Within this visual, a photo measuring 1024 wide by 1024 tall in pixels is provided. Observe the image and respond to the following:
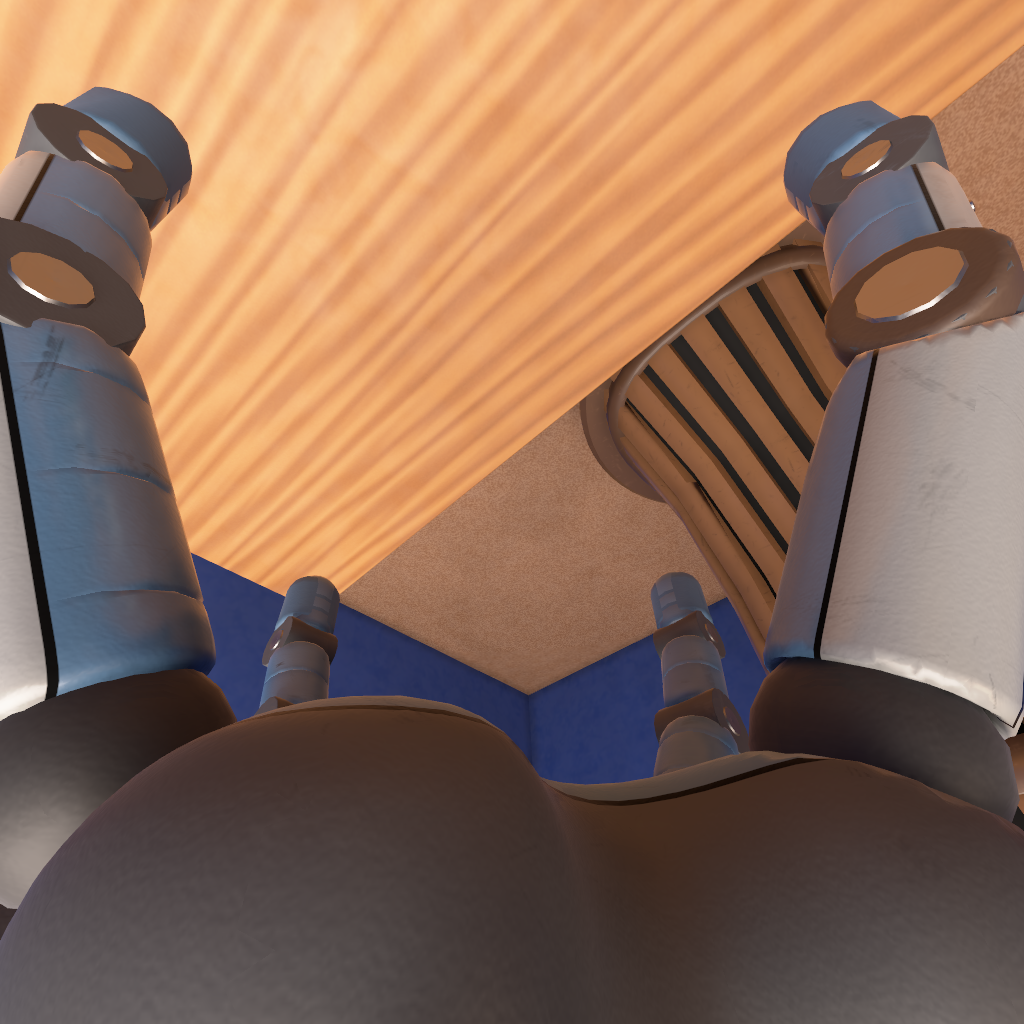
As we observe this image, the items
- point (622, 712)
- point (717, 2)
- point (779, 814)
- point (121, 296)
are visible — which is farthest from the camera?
point (622, 712)

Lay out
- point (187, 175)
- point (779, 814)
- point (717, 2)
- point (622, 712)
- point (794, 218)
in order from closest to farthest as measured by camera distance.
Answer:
point (779, 814) → point (187, 175) → point (717, 2) → point (794, 218) → point (622, 712)

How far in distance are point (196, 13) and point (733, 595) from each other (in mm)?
800

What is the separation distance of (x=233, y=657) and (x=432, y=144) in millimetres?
1461

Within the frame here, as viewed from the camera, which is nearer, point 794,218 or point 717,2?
point 717,2

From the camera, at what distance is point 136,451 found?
0.207 feet

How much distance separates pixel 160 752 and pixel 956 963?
6.4 cm

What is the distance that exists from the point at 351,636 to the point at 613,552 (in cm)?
92.6

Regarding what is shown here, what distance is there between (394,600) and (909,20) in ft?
5.675

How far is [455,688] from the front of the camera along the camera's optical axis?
6.444 feet

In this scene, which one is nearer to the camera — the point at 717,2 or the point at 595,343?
the point at 717,2

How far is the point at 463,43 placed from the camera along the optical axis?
0.903 feet

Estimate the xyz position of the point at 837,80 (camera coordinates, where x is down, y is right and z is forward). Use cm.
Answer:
(-24.5, 18.5, 29.0)

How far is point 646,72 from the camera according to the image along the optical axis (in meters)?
0.285

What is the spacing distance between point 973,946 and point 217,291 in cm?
44.1

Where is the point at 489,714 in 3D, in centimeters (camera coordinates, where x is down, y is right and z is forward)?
(80.2, -8.9, 202.3)

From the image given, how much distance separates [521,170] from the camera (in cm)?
31.5

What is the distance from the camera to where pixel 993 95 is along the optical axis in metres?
0.885

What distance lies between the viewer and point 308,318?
373 millimetres

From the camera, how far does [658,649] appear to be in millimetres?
198

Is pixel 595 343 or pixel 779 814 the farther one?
pixel 595 343

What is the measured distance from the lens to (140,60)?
0.905ft

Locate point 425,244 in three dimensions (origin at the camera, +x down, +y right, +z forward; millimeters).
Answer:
(-179, -58, 342)
